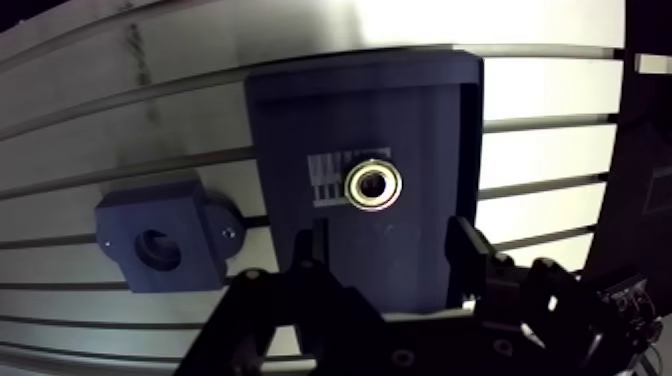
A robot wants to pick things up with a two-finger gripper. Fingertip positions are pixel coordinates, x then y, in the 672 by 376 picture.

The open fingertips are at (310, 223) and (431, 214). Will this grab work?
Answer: No

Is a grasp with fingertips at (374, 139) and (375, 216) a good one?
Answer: Yes

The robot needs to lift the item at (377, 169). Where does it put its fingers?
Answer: [[329, 192], [414, 167]]

